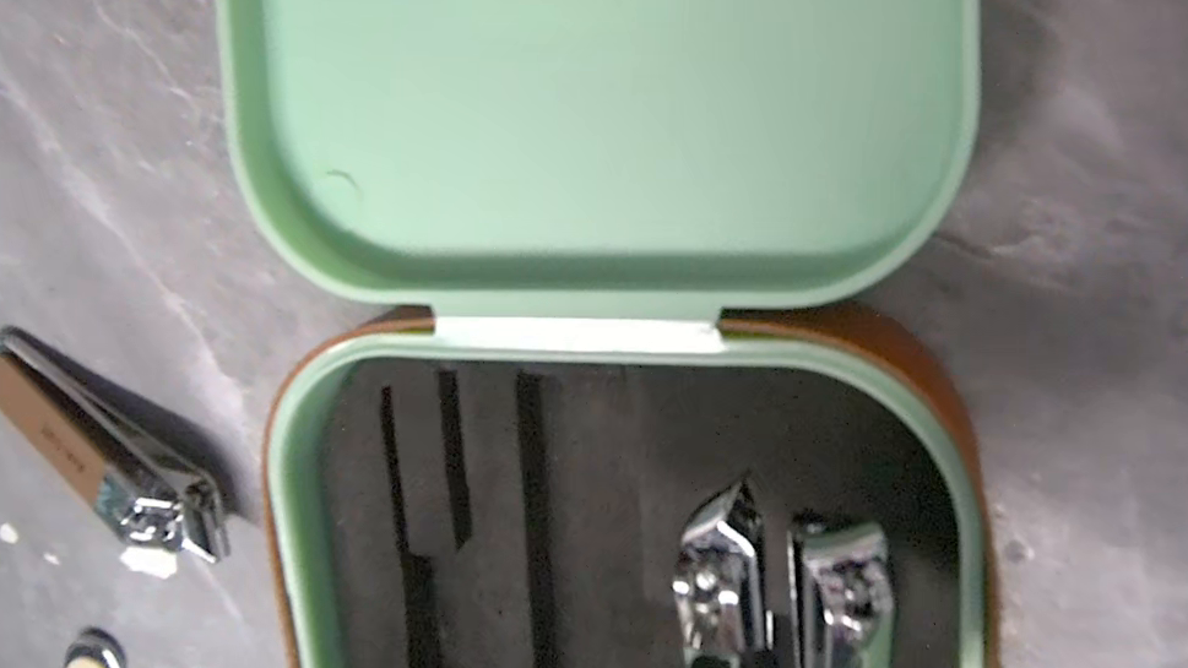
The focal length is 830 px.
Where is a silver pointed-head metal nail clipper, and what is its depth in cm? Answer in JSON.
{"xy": [719, 581], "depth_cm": 12.1}
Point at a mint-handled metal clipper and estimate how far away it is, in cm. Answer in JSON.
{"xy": [851, 658], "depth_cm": 11.9}
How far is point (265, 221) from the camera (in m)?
0.12
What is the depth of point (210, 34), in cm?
13.7
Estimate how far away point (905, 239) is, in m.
0.11
